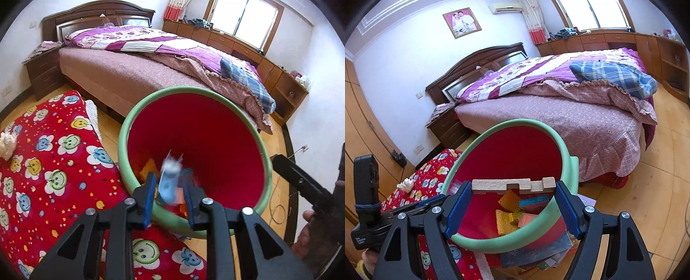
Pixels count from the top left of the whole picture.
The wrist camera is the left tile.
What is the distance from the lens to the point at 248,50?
174.1 centimetres

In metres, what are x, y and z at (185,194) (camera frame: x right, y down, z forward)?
(0.011, 0.038, 0.091)

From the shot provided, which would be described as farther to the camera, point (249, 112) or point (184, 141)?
point (249, 112)

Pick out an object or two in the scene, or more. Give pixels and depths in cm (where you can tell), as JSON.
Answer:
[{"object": "blue scrap", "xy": [169, 183], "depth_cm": 10.7}, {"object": "bin", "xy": [138, 179]}]

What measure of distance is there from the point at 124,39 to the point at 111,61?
530mm

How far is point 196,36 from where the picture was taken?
82.05 inches

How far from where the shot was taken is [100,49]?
2.448ft

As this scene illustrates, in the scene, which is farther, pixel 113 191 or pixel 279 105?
pixel 279 105

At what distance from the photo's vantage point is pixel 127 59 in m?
0.646

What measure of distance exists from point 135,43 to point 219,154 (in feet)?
2.925

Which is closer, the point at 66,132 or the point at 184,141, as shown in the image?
the point at 66,132

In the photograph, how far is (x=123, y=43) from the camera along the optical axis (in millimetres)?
722

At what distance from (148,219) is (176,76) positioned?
2.057 ft

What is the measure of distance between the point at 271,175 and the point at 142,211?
198mm

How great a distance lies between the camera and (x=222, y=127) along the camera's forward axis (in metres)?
0.267

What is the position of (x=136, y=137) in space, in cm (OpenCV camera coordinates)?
(-5.4, -0.8, 20.3)

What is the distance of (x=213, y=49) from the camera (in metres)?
1.324

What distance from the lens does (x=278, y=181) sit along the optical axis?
3.032 feet
